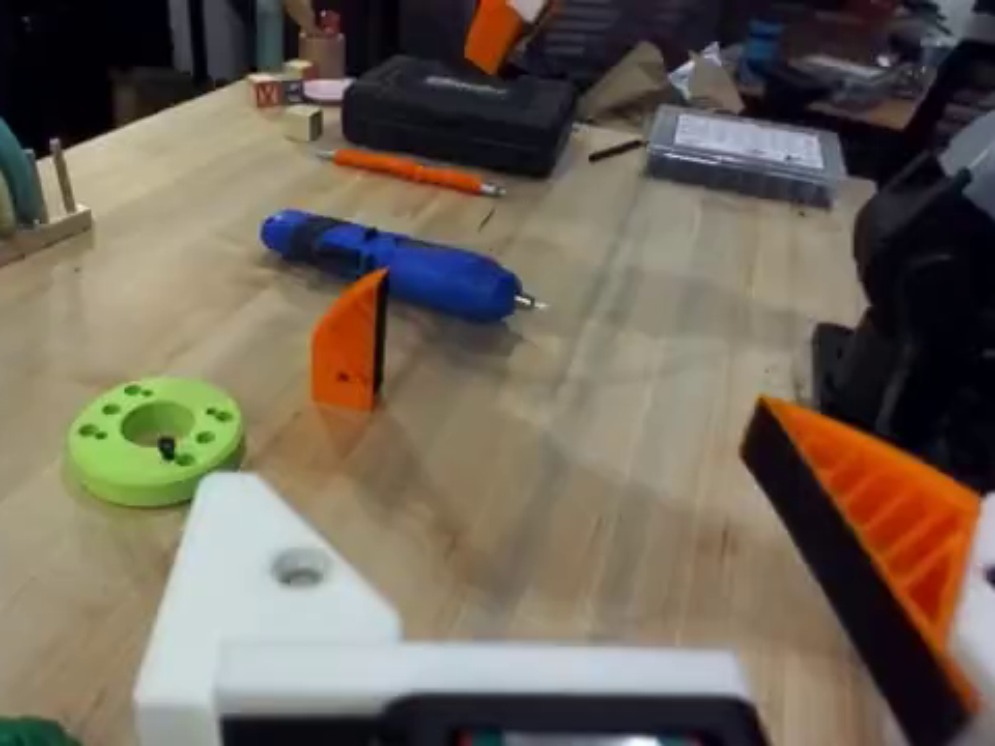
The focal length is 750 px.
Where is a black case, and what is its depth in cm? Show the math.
Position in the image: (428, 110)
Edges: (346, 96), (567, 132)
Size in the image = √((567 − 346)² + (132 − 96)²) = 224 px
Physical size ≈ 23.2 cm
Distance from the camera = focal length × physical size / size in the image = 750 × 23.2 / 224 = 77.7 cm
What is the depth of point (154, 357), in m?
0.481
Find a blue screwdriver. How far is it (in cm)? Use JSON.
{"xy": [444, 278], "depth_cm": 52.1}
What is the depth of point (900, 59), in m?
1.637
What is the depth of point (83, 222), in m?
0.613
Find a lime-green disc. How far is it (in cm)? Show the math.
Position in the image: (119, 444)
Edges: (67, 442), (243, 442)
Size in the image = 243 − 67 = 176 px
Physical size ≈ 8.8 cm
Distance from the camera = focal length × physical size / size in the image = 750 × 8.8 / 176 = 37.5 cm
